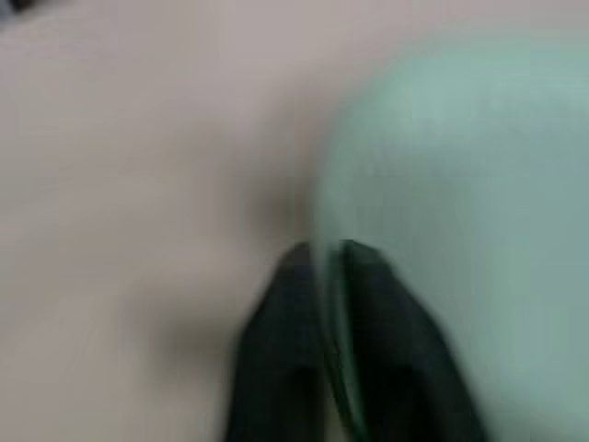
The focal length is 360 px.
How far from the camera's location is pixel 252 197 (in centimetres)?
12.3

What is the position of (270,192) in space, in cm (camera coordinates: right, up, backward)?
(-0.8, 1.0, -12.3)

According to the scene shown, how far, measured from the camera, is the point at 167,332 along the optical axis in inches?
3.88

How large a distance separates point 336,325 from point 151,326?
5.2 centimetres

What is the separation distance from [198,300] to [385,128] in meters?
0.084

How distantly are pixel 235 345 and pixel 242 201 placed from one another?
0.193 feet

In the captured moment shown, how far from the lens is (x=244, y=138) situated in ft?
0.446

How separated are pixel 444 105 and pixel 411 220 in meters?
0.050

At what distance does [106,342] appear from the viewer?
98mm

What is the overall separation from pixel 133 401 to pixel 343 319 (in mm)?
58

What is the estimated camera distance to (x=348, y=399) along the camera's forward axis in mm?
74

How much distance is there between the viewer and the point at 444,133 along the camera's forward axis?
12.9 centimetres

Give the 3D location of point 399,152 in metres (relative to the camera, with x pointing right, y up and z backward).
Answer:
(0.036, 0.024, -0.124)

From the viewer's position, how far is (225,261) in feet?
0.363

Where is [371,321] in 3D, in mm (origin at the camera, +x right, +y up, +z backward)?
(14, -19, -68)

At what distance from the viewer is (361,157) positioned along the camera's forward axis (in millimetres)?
122

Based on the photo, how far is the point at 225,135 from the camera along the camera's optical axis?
5.39 inches
